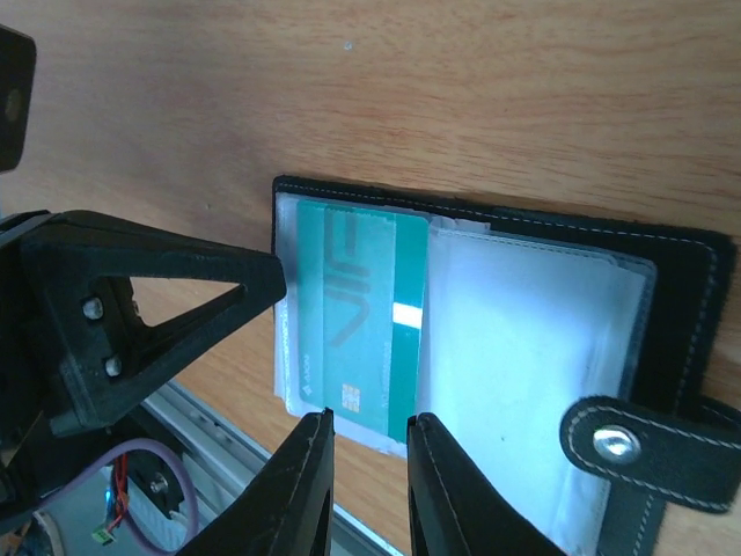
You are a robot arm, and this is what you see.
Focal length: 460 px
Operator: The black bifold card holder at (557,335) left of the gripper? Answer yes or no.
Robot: no
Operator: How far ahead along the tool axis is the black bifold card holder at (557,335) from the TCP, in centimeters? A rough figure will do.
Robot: Still 3 cm.
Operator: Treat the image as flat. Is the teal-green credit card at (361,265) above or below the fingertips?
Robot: The teal-green credit card at (361,265) appears above the fingertips in the image.
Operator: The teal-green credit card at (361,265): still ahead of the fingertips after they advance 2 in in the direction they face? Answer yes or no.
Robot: yes
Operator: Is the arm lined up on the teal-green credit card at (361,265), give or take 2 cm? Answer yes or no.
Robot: yes
